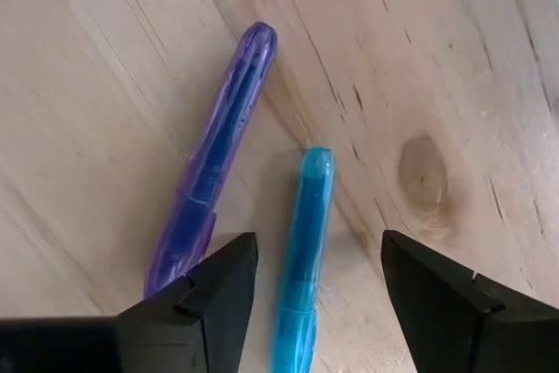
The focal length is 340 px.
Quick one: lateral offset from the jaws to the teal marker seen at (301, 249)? 0.7 centimetres left
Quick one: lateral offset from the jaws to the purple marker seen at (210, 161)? 3.4 centimetres left
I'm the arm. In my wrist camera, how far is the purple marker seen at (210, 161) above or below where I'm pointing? 2.8 centimetres up
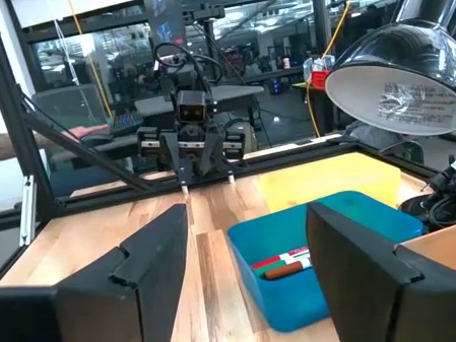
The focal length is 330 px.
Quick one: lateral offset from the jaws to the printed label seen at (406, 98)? 16.8 centimetres right
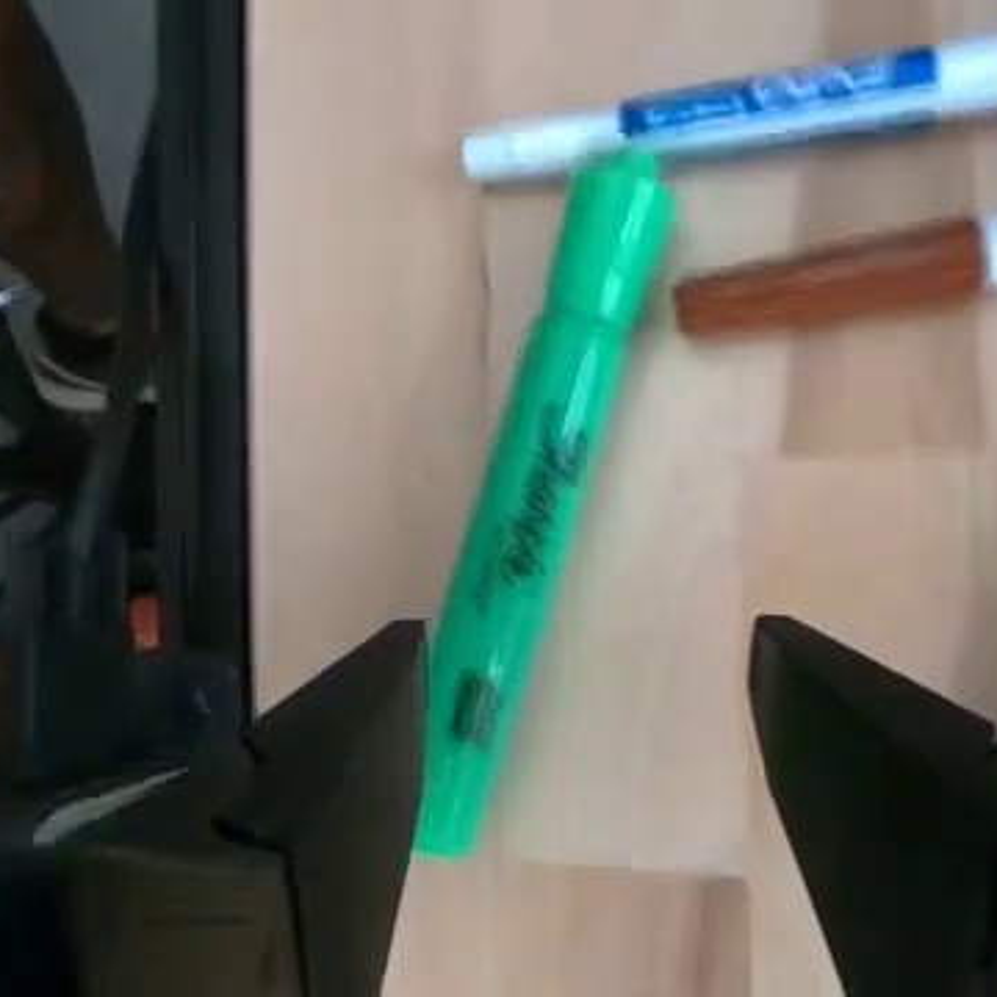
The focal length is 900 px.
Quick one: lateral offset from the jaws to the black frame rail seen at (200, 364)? 7.3 centimetres left
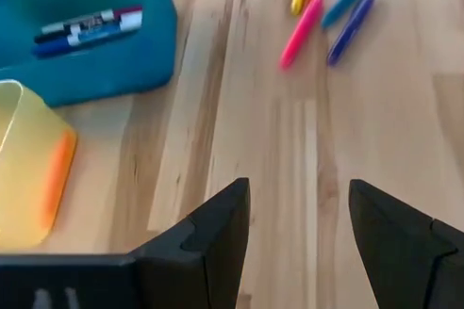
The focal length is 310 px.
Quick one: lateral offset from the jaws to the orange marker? 19.9 centimetres left
